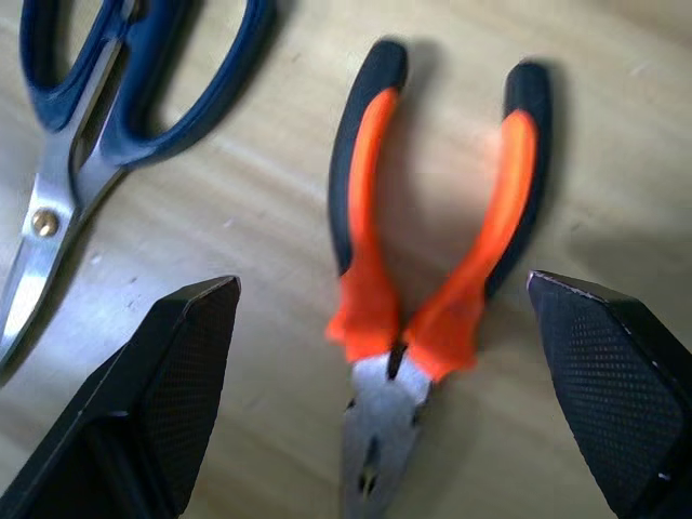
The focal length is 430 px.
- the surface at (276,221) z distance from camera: 14.1 cm
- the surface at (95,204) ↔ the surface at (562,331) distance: 15.2 cm
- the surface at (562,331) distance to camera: 8.6 cm
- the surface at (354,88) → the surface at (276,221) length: 4.9 cm
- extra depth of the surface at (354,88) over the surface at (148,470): 6.9 cm
